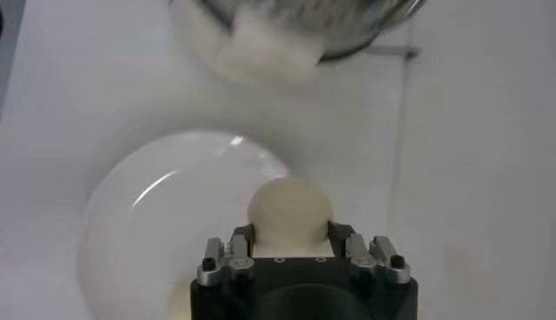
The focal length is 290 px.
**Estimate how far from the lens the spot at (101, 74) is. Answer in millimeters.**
375

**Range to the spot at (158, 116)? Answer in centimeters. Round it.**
40

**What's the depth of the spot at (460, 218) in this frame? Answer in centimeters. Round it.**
60

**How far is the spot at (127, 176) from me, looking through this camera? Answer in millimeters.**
367

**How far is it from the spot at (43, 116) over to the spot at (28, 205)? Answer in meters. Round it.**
0.11

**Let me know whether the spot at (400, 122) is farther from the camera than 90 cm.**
no

